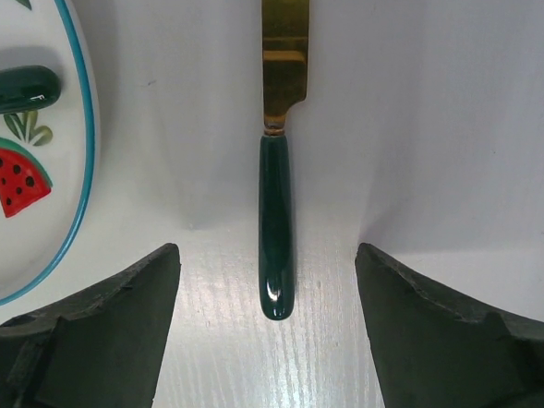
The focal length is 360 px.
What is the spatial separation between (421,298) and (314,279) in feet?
0.241

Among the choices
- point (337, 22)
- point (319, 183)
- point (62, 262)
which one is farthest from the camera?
point (62, 262)

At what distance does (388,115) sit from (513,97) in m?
0.042

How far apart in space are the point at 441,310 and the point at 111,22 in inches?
5.72

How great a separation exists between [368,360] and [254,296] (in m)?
0.063

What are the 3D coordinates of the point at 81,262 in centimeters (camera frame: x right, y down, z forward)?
(-9.3, 2.9, 17.5)

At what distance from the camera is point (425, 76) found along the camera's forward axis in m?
0.125

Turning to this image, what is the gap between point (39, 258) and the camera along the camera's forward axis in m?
0.171

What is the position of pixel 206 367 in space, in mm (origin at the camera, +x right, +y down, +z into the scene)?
(-34, 86, 187)

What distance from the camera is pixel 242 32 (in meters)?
0.129

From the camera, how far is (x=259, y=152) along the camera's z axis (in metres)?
0.141

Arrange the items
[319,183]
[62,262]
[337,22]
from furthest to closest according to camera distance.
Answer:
[62,262], [319,183], [337,22]

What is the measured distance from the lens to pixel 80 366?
0.070 meters

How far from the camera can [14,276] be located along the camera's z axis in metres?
0.177

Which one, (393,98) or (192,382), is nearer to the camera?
(393,98)

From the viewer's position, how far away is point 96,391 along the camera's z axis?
0.250ft

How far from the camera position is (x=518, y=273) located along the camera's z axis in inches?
5.67

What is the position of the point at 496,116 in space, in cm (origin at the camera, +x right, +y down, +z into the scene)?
(7.9, -3.1, 12.6)

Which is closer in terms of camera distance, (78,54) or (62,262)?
(78,54)

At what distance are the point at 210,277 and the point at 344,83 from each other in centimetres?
10.2

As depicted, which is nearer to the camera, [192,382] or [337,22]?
[337,22]

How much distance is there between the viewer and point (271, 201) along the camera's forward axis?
14.3 cm
